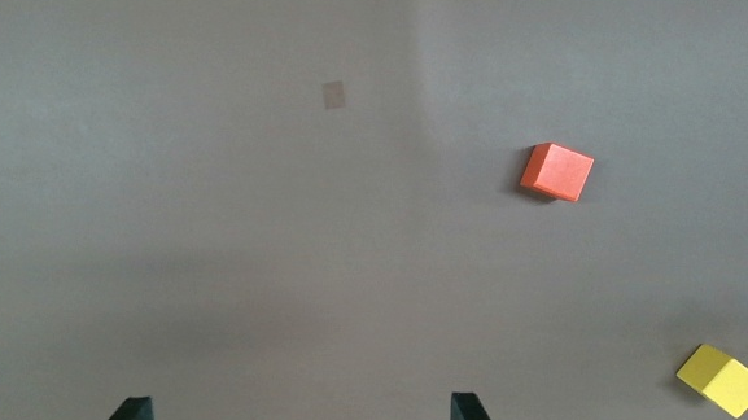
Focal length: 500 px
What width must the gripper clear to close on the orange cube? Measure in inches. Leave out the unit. 2.5
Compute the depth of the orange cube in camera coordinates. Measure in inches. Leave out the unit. 20.7
